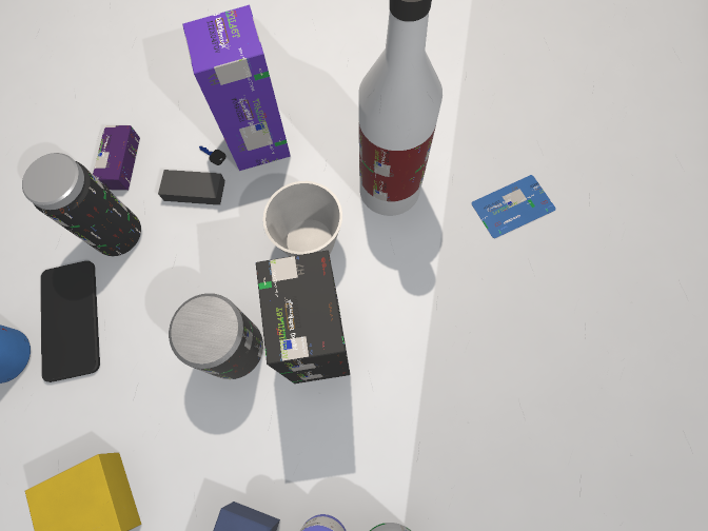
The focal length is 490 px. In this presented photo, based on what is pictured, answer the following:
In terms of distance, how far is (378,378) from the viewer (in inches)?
21.86

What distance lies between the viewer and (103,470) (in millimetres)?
484

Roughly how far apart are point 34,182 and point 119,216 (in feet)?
0.33

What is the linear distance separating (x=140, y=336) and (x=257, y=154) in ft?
0.88

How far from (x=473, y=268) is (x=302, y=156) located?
10.25 inches

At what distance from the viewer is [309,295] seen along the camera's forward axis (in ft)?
1.34

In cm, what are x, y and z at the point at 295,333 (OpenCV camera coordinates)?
(-4.8, 5.5, 39.9)

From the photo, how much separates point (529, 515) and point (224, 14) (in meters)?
0.59

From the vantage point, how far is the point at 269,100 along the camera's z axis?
0.53m

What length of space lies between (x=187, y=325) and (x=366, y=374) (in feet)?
0.68

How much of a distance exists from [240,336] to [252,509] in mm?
192

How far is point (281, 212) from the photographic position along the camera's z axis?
57.5 cm

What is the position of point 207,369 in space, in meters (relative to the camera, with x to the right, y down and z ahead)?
(-0.140, 0.099, 0.461)

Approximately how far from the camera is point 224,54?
470 millimetres

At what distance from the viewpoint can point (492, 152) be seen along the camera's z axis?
2.113ft

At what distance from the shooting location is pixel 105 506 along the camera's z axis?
471 mm

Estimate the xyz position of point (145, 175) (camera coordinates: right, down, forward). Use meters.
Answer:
(-0.280, -0.121, 0.644)

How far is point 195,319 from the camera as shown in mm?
467
